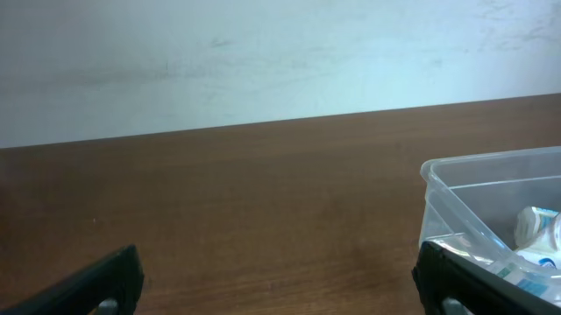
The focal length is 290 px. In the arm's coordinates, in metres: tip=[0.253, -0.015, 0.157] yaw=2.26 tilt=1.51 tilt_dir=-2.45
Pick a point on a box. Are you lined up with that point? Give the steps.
Box: at (539, 230)
Spot straight below the gripper: below the image
Gap right in the image ≈ 0.229 m
Gap up in the image ≈ 0.125 m
Image right, in the arm's axes = (cos(yaw), sin(yaw)) = (cos(2.26), sin(2.26)) = (-0.636, 0.772)
Image up, in the arm's axes = (-sin(yaw), cos(yaw)) = (-0.772, -0.636)
Move = gap right · image right + gap up · image up = 0.229 · (-0.636, 0.772) + 0.125 · (-0.772, -0.636) = (-0.242, 0.097) m
New position = tip + move = (0.253, -0.015) + (-0.242, 0.097) = (0.011, 0.082) m
Distance to move = √((-0.242)² + 0.097²) = 0.261 m
Lined up (within 0.02 m)? 0.261 ≥ 0.02, so no
